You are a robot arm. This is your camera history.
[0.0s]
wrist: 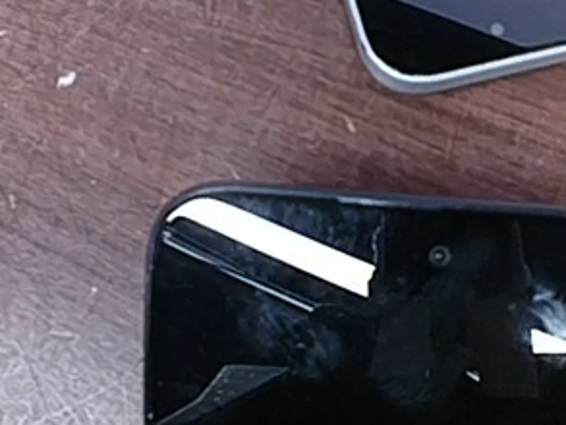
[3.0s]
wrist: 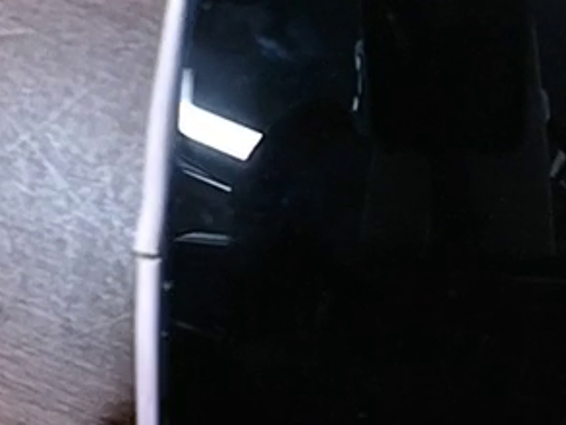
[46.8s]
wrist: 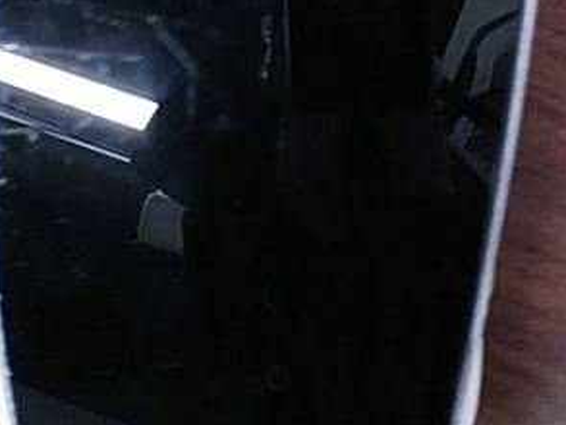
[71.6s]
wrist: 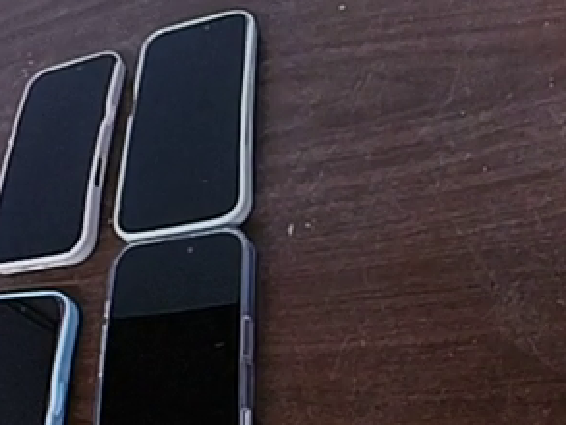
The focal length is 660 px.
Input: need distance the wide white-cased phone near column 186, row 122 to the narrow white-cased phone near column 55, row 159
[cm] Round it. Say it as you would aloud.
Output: Nine centimetres
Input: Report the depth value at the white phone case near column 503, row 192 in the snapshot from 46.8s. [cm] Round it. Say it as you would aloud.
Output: Nine centimetres
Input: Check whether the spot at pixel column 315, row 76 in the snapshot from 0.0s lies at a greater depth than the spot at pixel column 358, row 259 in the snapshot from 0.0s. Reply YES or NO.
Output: YES
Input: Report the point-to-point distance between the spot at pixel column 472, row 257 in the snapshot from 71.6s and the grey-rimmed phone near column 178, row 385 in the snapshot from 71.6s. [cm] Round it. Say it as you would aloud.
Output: Fourteen centimetres
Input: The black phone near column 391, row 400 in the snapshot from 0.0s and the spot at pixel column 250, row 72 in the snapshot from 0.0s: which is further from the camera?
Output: The spot at pixel column 250, row 72 in the snapshot from 0.0s
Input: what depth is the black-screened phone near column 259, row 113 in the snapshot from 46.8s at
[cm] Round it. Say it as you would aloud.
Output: Nine centimetres
